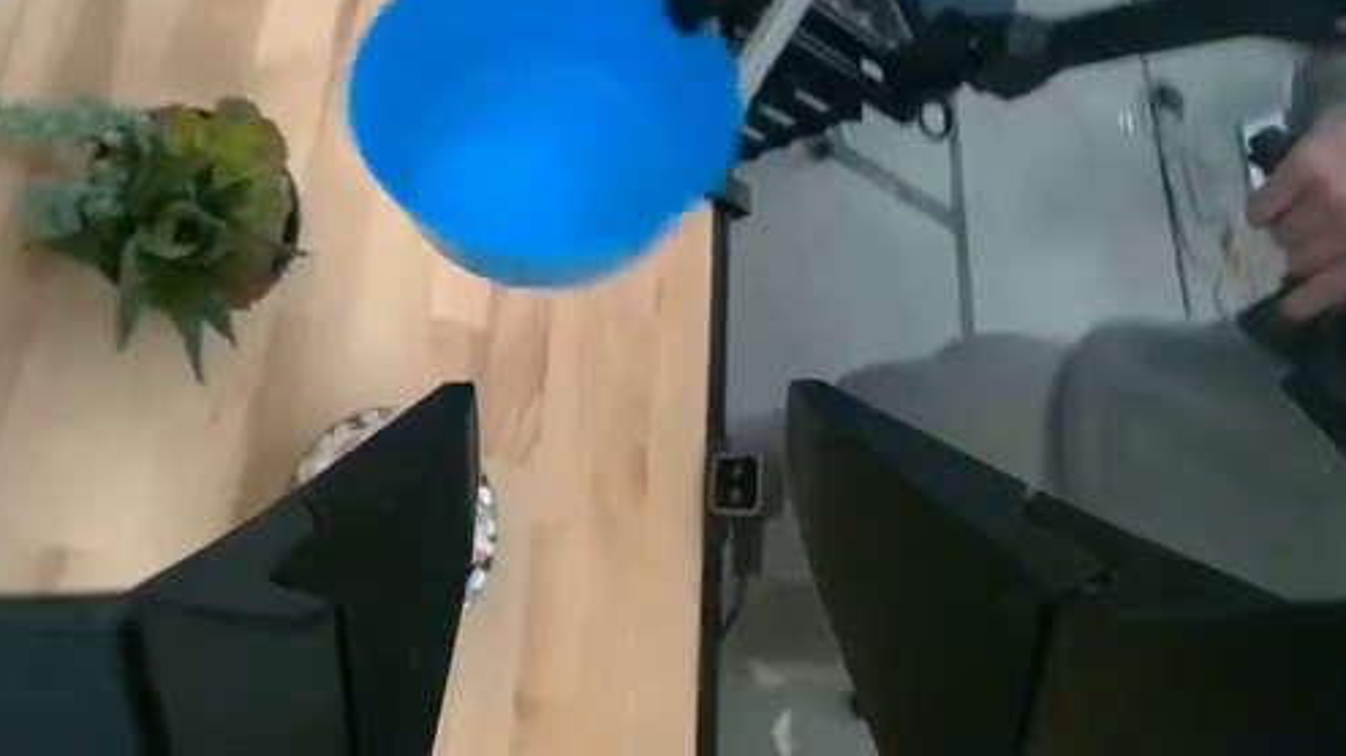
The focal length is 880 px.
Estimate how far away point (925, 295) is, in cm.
234.1
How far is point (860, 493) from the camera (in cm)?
8.6
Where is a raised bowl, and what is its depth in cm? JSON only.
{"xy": [539, 110], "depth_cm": 31.3}
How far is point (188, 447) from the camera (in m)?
0.449
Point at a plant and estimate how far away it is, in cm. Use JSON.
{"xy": [172, 210], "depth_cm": 36.4}
